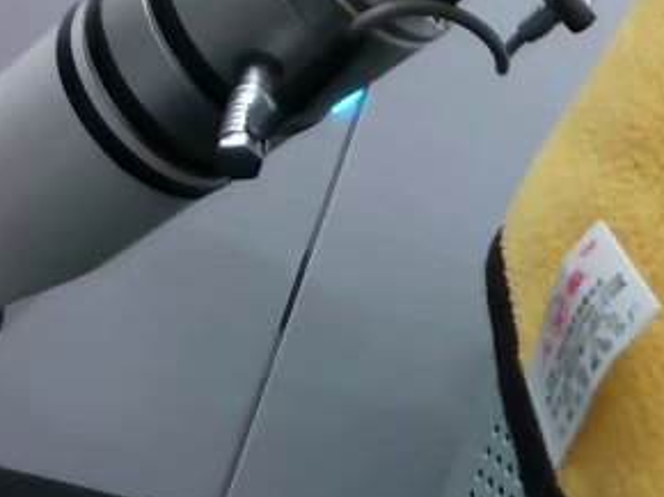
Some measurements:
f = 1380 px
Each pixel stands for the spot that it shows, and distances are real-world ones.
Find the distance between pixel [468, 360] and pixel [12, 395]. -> 23.5 centimetres
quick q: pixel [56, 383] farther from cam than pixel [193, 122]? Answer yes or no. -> yes
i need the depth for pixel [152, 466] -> 72.9 centimetres
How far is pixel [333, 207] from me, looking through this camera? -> 72.4 centimetres
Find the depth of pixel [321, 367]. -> 73.6 centimetres
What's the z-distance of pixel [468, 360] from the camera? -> 74.8 centimetres
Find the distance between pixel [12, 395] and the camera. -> 71.4 centimetres
